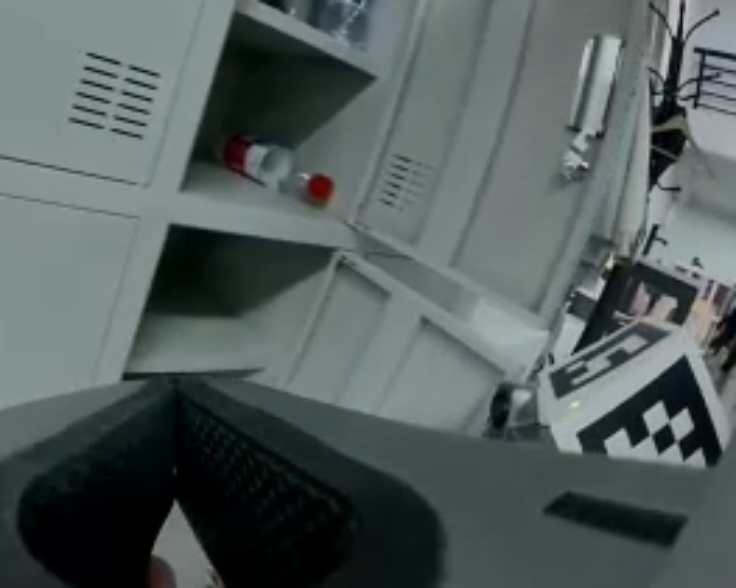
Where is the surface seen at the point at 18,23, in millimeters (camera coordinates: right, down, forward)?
(-231, -185, 181)

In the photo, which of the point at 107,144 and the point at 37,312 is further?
the point at 37,312

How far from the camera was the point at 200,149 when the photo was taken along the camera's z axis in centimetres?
71.7

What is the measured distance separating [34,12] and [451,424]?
0.525 meters

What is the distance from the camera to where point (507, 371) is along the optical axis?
42.2cm

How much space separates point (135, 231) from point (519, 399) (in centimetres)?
31.6

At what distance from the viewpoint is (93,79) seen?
0.802ft

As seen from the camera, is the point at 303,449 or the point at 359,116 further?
the point at 359,116

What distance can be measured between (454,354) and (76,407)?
41.1cm

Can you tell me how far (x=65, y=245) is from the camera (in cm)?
29.5

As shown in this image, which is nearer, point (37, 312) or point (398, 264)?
point (37, 312)

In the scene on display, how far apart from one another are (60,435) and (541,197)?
1.403 feet

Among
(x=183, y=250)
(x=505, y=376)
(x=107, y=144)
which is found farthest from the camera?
(x=183, y=250)

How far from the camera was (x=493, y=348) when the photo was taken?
0.435 meters

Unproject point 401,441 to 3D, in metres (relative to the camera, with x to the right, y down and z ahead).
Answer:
(0.008, 0.030, 0.094)

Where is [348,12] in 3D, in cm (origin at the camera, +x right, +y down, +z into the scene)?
(0.1, -36.5, 50.1)

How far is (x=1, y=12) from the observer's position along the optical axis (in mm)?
168

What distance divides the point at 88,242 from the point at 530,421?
1.111ft

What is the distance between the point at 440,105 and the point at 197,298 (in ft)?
1.640

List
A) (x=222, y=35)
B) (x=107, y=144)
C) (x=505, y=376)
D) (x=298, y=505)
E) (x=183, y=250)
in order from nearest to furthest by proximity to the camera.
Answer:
(x=298, y=505) → (x=107, y=144) → (x=222, y=35) → (x=505, y=376) → (x=183, y=250)

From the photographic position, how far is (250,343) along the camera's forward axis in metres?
0.661

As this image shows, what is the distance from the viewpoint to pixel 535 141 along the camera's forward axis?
417 mm

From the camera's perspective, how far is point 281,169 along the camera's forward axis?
618mm
